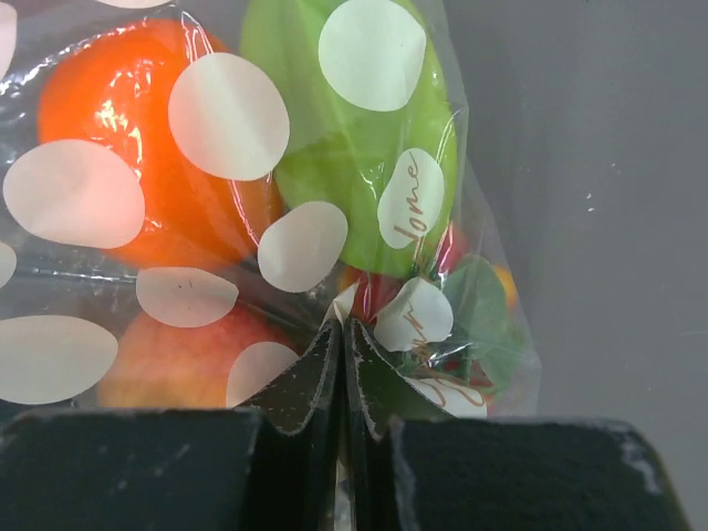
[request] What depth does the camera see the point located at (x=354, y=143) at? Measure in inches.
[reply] 4.7
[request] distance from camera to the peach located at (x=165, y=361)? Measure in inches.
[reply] 5.0
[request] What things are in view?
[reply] Dotted clear bag, colorful fruit-like items, dark gripper, gray surface.
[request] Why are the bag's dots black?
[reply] They aren't; the dots are white.
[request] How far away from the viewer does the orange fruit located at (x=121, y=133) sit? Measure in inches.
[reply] 4.2
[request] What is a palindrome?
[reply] A palindrome is a word or phrase that reads the same forwards and backwards, like "level".
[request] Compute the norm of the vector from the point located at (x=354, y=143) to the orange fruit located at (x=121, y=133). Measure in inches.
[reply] 2.3
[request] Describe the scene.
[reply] A clear plastic bag with white dots holds several colorful items that look like fruit, including orange and green ones. It lies on a plain gray surface. Dark gripper fingers reach in from the bottom edge, closed at the bag.
